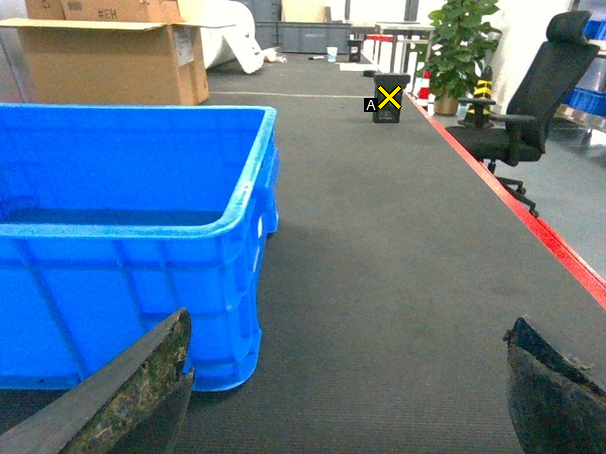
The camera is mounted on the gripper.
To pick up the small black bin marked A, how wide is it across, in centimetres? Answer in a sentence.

The small black bin marked A measures 7.9 centimetres across.

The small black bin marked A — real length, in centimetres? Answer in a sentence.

Tip to tip, the small black bin marked A measures about 13.9 centimetres.

